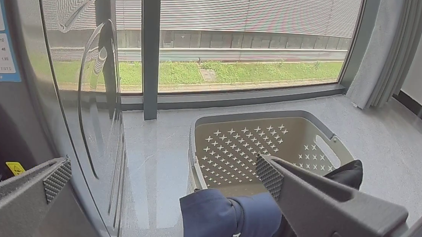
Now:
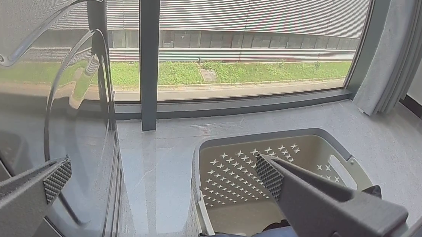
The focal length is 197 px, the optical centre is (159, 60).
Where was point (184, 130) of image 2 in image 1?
[183, 119]
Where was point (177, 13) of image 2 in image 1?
[176, 13]
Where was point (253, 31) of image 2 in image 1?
[248, 28]
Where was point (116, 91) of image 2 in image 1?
[121, 86]
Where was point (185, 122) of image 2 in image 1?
[184, 113]
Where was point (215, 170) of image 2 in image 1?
[210, 148]
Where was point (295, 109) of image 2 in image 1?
[290, 103]
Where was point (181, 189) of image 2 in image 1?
[180, 171]
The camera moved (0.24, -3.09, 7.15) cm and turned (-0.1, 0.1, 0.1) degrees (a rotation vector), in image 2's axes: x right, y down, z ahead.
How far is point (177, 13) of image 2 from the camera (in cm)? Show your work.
Same point in image 1: (176, 13)
Lens distortion: small
Corrected for the turn = (176, 13) rotated by (0.1, -0.1, -0.1) degrees = (176, 13)
Parallax in x = 176 - 177 = -1 px, too small to triangulate
Depth by eye ≈ 84.3 cm
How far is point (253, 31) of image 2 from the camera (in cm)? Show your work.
Same point in image 1: (248, 28)
Lens distortion: too large to triangulate
Depth by eye ≈ 91.0 cm
